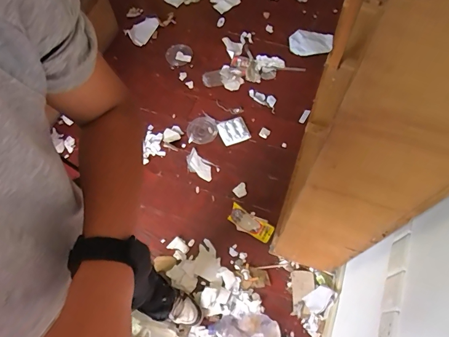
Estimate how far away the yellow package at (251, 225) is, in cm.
136.5
